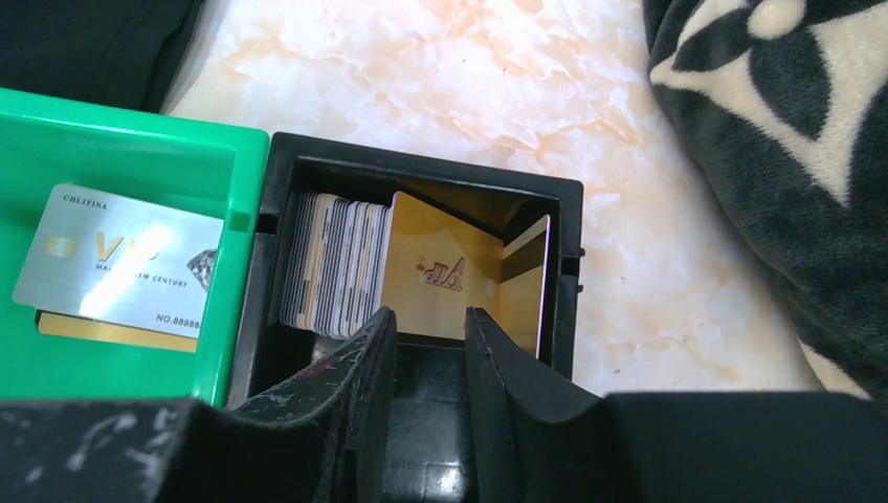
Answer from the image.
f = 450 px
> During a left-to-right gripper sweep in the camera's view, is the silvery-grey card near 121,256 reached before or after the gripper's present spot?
before
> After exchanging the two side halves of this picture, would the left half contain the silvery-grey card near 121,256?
no
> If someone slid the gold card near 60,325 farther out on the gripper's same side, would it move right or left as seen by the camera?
left
